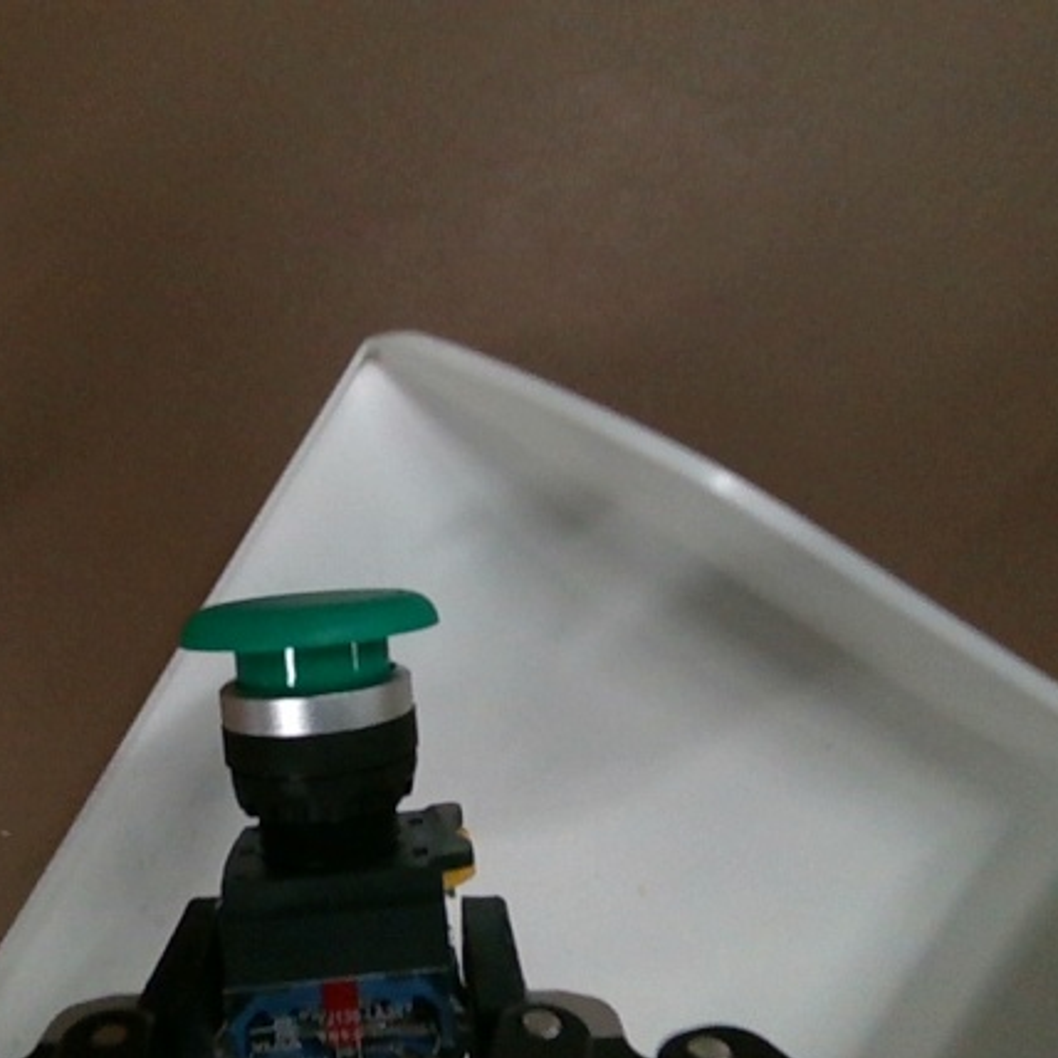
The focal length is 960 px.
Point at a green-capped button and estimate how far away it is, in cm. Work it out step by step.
Position in the image: (300, 643)
Endpoints: (306, 595), (315, 693)
Apparent span = √((315 - 306)² + (693 - 595)²) = 98 px
Real span ≈ 1.4 cm
Distance = focal length · real span / apparent span = 960 · 1.4 / 98 = 13.7 cm
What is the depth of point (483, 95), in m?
0.314
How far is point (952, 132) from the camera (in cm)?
32.7
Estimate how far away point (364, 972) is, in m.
0.128
